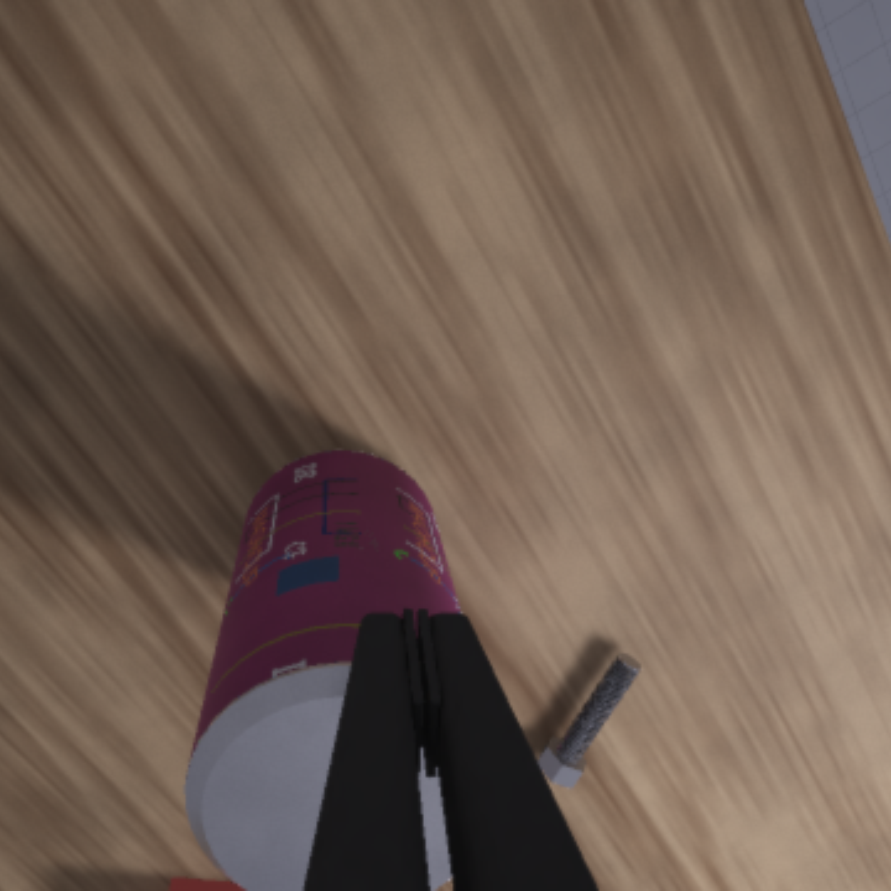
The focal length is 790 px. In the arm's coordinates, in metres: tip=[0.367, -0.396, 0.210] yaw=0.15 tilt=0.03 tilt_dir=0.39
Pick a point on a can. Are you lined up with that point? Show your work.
Can: pixel (298, 654)
Going straight down, the gripper lands at: (371, 383)
Offset right in the picture ≈ -0.019 m
Offset up in the picture ≈ -0.022 m
Picture right, in the arm's axes = (cos(yaw), sin(yaw)) = (cos(0.15), sin(0.15)) = (0.989, 0.149)
Picture up, in the arm's axes = (-sin(yaw), cos(yaw)) = (-0.149, 0.989)
Move = offset right × picture right + offset up × picture up = -0.019 × (0.989, 0.149) + (-0.022) × (-0.149, 0.989) = (-0.016, -0.025) m
Target = tip + move = (0.367, -0.396) + (-0.016, -0.025) = (0.351, -0.421) m
Length of the move = √((-0.016)² + (-0.025)²) = 0.030 m
Lined up (within 0.02 m)? 0.030 ≥ 0.02, so no
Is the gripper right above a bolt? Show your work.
Bolt: pixel (585, 723)
Going straight down, the gripper lands at: (371, 383)
Offset right in the picture ≈ 0.083 m
Offset up in the picture ≈ -0.129 m
Picture right, in the arm's axes = (cos(yaw), sin(yaw)) = (cos(0.15), sin(0.15)) = (0.989, 0.149)
Picture up, in the arm's axes = (-sin(yaw), cos(yaw)) = (-0.149, 0.989)
Move = offset right × picture right + offset up × picture up = 0.083 × (0.989, 0.149) + (-0.129) × (-0.149, 0.989) = (0.101, -0.115) m
Target = tip + move = (0.367, -0.396) + (0.101, -0.115) = (0.468, -0.511) m
Length of the move = √(0.101² + (-0.115)²) = 0.153 m
Lined up (within 0.02 m)? 0.153 ≥ 0.02, so no
